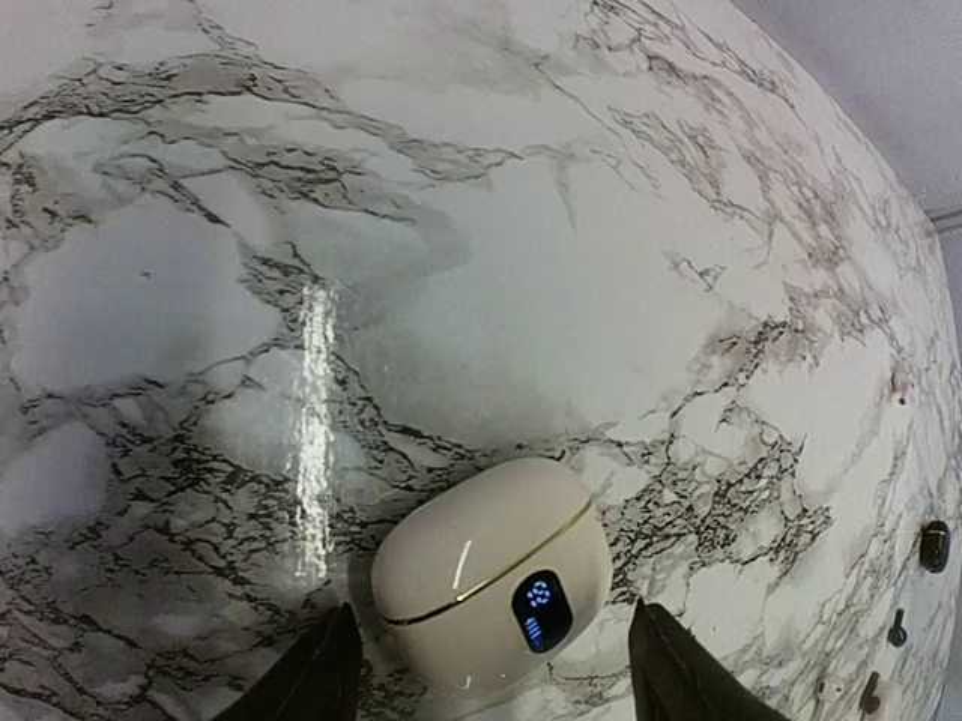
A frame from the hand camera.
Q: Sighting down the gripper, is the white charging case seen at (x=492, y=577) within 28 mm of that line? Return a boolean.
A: true
